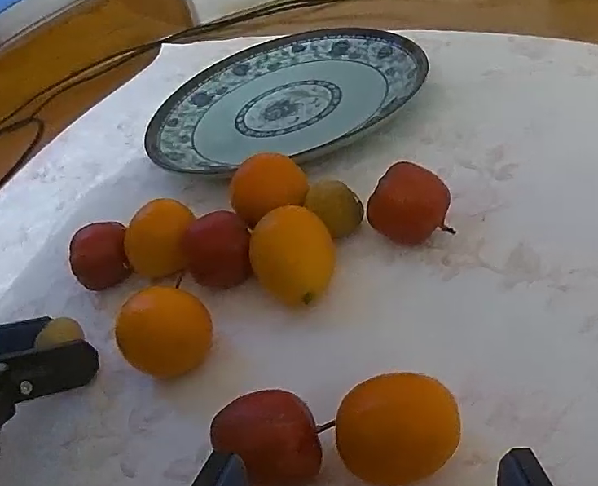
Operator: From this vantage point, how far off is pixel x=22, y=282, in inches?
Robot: 10.6 in
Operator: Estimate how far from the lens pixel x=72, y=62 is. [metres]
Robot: 0.586 m
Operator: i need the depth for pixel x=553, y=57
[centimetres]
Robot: 29.4 cm
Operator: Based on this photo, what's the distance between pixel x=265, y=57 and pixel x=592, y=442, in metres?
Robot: 0.331 m
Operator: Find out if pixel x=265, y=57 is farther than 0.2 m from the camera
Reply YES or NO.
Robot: YES
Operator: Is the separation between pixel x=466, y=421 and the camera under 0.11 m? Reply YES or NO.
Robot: NO
